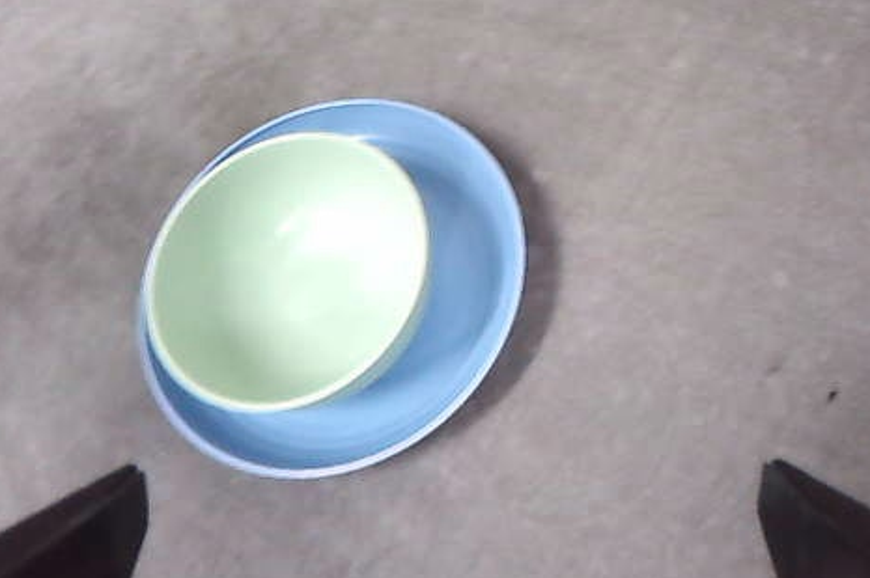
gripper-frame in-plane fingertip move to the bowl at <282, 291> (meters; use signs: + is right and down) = -0.09, 0.08
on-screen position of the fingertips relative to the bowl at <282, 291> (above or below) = below
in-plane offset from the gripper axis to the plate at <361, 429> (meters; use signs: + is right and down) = -0.04, 0.13
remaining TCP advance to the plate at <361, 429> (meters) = 0.24
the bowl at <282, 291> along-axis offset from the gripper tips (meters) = 0.30
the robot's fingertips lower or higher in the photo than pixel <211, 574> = higher
